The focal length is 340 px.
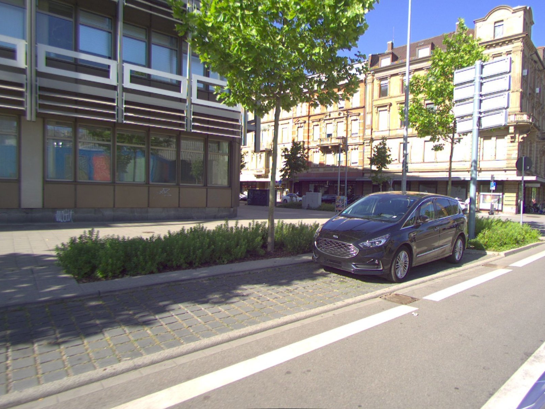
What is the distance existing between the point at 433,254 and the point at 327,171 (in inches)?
1536

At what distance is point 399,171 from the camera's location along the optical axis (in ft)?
128

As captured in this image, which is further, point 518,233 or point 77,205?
point 77,205

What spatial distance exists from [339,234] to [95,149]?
15811mm

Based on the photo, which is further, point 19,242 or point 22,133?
point 22,133

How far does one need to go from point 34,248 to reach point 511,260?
11.4 meters

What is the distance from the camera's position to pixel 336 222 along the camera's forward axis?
671cm

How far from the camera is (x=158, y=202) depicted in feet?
46.3

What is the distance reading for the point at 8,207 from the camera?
452 inches

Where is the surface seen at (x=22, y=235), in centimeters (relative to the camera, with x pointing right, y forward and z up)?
(-668, 938, -79)

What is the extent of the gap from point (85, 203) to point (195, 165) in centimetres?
844

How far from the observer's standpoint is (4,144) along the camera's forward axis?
38.2 feet

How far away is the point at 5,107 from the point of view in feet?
34.3

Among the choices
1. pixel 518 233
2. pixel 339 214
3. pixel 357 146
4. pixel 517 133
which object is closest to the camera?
pixel 339 214

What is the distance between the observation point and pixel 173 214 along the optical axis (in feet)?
47.7

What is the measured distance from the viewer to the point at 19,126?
1156cm

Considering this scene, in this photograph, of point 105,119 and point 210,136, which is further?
point 210,136

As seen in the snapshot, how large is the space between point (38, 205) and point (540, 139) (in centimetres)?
4825

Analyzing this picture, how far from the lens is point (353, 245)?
20.0ft

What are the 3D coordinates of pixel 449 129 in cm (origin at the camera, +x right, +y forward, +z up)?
(794, 1480, 325)

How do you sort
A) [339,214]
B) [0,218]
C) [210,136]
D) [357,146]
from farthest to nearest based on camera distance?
1. [357,146]
2. [210,136]
3. [0,218]
4. [339,214]

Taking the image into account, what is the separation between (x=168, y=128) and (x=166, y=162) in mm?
5940

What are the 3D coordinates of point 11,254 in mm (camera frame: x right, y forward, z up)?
(-5310, 7149, -978)
